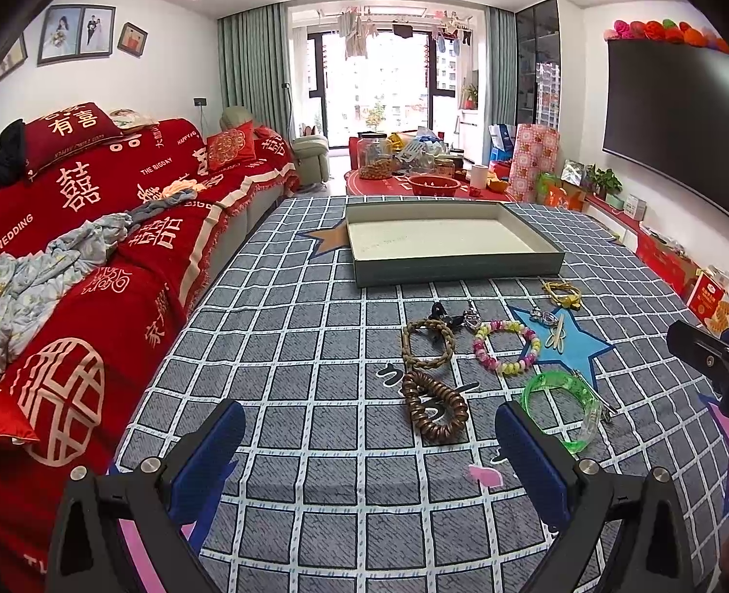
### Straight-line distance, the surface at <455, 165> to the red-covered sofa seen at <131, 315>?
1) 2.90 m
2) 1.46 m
2)

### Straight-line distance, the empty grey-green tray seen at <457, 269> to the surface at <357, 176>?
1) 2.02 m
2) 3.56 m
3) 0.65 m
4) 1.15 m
4)

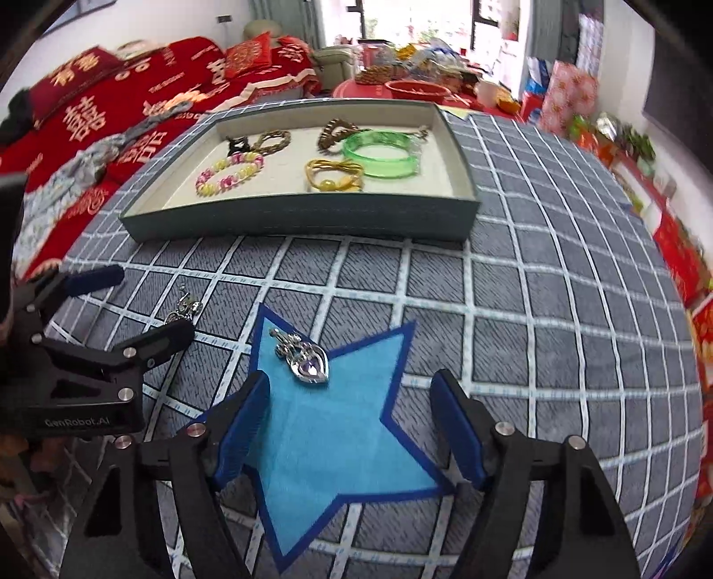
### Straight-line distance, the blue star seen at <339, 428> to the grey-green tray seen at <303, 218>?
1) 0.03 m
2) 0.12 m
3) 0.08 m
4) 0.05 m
2)

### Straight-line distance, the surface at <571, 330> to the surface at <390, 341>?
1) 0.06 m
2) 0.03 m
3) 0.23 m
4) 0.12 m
4)

